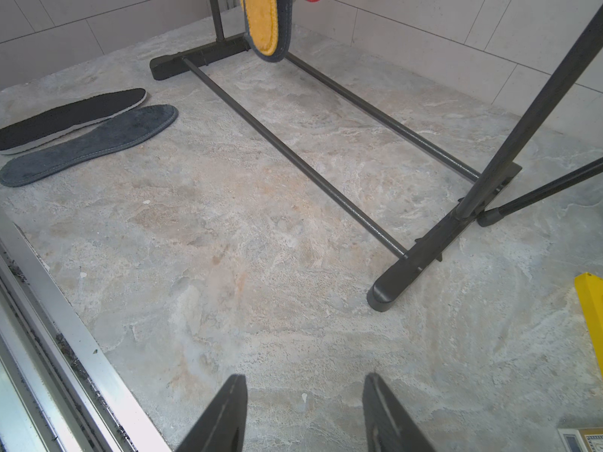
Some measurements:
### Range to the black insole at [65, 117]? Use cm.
43.6 centimeters

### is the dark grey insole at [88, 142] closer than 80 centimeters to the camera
Yep

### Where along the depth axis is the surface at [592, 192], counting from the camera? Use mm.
388 millimeters

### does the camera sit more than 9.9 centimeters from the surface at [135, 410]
Yep

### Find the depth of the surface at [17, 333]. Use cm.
25.3 centimeters

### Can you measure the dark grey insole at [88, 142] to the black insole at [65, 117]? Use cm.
8.2 centimeters

